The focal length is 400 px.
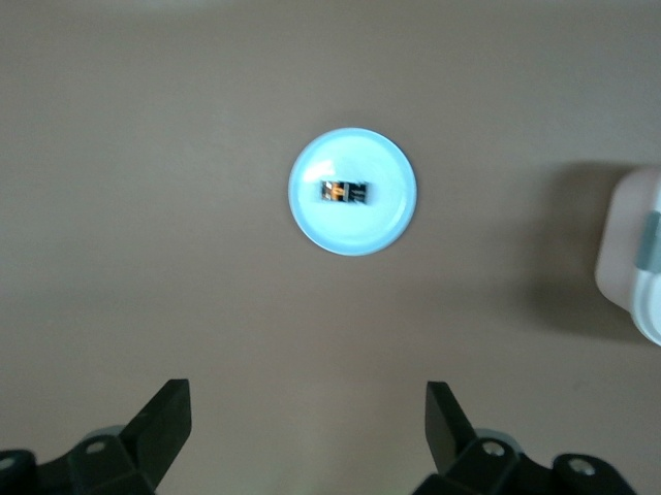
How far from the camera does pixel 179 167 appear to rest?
2.064 ft

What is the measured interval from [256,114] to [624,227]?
527mm

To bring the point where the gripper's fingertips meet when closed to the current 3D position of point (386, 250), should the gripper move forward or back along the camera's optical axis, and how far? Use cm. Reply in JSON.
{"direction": "forward", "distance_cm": 45.0}

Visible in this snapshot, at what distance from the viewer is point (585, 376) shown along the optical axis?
2.007 ft

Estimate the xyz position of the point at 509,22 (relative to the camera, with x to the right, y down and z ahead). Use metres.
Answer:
(0.243, -0.318, 0.549)

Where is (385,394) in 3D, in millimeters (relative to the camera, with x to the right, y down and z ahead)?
(85, 232, 650)

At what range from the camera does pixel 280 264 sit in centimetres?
63.6

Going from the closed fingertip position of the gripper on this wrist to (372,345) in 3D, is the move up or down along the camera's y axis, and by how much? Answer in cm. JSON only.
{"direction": "down", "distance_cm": 8.8}

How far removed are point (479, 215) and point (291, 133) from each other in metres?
0.306

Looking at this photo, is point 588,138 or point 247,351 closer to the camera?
point 588,138

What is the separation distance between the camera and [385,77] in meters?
0.577

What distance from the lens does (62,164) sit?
0.648 meters

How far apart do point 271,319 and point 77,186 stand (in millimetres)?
385

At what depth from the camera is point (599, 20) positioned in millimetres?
537

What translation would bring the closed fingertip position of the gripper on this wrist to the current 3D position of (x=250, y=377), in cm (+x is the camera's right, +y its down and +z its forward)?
(-12.9, 15.0, 50.6)

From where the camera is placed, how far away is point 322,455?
0.678 m

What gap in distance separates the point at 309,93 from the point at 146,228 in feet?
1.112

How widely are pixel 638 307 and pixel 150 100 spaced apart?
0.715 meters

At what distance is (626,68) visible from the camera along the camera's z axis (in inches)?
21.32

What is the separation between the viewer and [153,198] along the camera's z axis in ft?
2.103

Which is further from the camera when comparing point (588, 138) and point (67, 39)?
point (67, 39)

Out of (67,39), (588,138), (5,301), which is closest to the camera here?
(588,138)

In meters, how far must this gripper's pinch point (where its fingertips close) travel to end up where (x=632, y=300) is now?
0.449

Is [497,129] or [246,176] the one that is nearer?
[497,129]

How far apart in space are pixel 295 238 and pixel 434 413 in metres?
0.503

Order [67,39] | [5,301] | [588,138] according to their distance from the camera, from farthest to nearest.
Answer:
[5,301] → [67,39] → [588,138]

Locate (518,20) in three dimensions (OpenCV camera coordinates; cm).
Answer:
(25.5, -32.0, 54.7)
